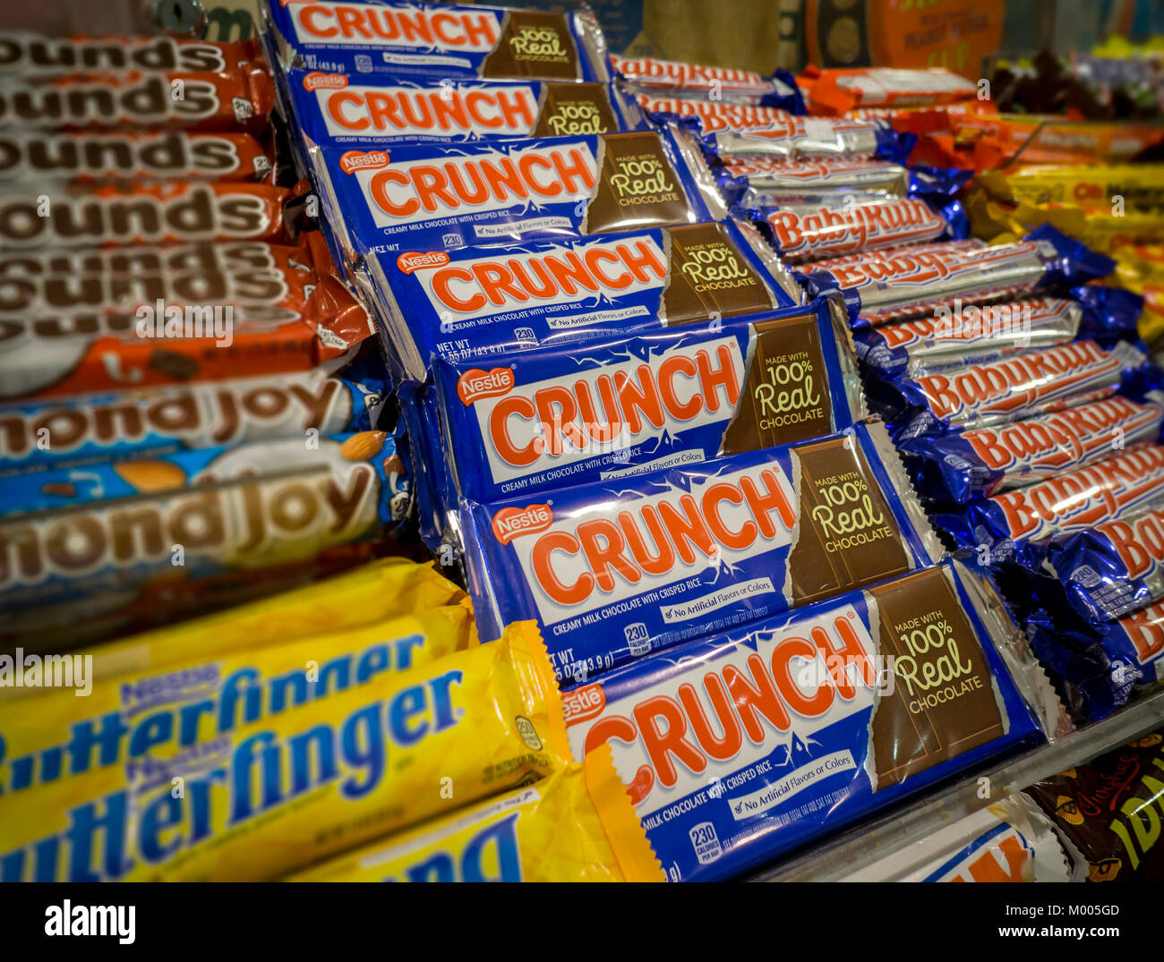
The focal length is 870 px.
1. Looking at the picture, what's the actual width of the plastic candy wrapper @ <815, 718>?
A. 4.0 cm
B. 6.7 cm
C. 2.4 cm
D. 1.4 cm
B.
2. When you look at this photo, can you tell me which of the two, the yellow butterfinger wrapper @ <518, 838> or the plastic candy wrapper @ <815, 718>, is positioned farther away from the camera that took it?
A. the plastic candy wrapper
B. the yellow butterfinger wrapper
A.
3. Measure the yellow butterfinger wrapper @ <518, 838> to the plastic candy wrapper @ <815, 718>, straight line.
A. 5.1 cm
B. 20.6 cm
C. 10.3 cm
C.
